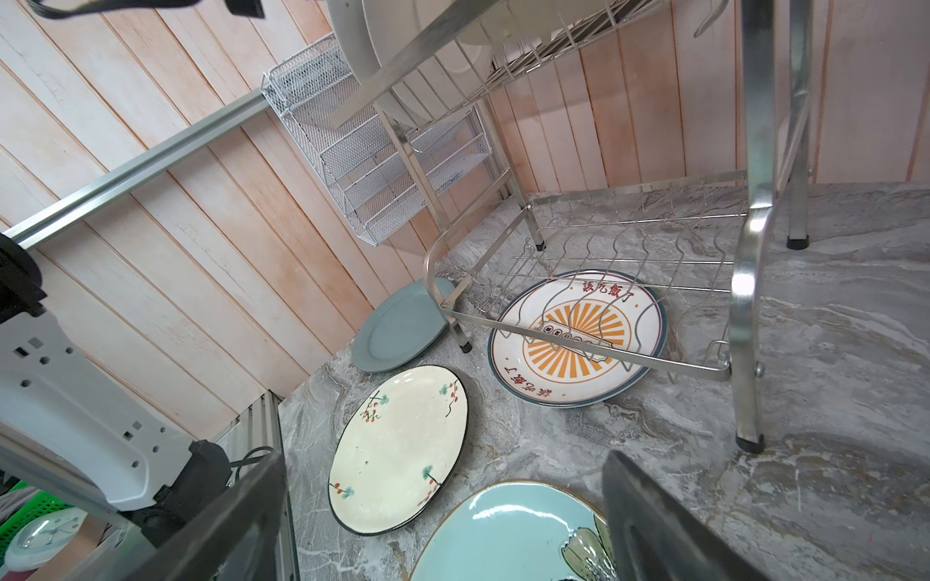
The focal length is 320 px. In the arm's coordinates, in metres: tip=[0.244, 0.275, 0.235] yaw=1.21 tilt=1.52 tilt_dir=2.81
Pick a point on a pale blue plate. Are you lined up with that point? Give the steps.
Pale blue plate: pixel (502, 537)
Going straight down, the gripper lands: below the image
Gap right in the image ≈ -0.064 m
Gap up in the image ≈ 0.084 m
Image right, in the arm's axes = (cos(yaw), sin(yaw)) = (cos(1.21), sin(1.21)) = (0.353, 0.936)
Image up, in the arm's axes = (-sin(yaw), cos(yaw)) = (-0.936, 0.353)
Move = gap right * image right + gap up * image up = -0.064 * (0.353, 0.936) + 0.084 * (-0.936, 0.353) = (-0.101, -0.030) m
Target = tip + move = (0.244, 0.275) + (-0.101, -0.030) = (0.143, 0.245) m
Distance to move = sqrt((-0.101)^2 + (-0.030)^2) = 0.105 m
Lined up (within 0.02 m)? 0.105 >= 0.02, so no
